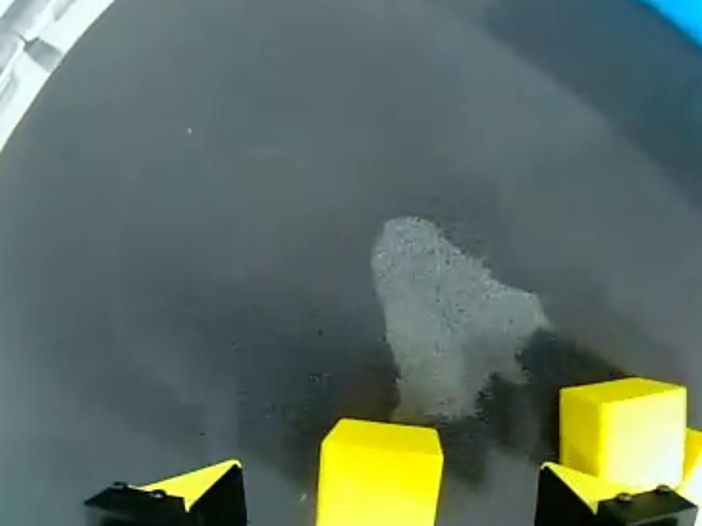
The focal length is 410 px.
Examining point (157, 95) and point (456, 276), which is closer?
point (456, 276)

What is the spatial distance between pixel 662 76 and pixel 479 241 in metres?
0.121

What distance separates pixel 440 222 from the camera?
12.5cm

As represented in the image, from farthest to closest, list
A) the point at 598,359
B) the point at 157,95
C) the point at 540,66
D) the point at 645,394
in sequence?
the point at 157,95 → the point at 540,66 → the point at 598,359 → the point at 645,394

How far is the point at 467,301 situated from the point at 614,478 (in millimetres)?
68

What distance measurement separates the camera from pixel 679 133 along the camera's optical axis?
0.388 feet

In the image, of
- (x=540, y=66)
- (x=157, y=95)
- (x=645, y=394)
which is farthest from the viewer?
(x=157, y=95)

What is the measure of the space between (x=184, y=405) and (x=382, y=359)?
71mm

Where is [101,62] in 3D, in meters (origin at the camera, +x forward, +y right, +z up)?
(0.163, -0.130, 0.108)

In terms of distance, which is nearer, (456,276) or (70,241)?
(456,276)

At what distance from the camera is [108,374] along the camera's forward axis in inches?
5.22

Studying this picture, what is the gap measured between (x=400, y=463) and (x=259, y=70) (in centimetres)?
14.5

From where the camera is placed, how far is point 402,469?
85 millimetres

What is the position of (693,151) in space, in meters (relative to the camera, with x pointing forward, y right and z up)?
(0.116, 0.134, 0.052)

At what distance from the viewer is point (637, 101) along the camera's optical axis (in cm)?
12.3

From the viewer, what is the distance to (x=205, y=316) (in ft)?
0.427

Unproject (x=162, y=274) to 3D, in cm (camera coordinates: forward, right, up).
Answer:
(13.5, -6.8, -0.2)

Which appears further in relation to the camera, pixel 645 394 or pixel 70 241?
pixel 70 241

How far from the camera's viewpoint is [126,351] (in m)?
0.133

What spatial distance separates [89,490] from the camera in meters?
0.127

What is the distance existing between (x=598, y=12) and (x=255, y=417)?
21.8 cm

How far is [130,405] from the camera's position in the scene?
12.9 centimetres
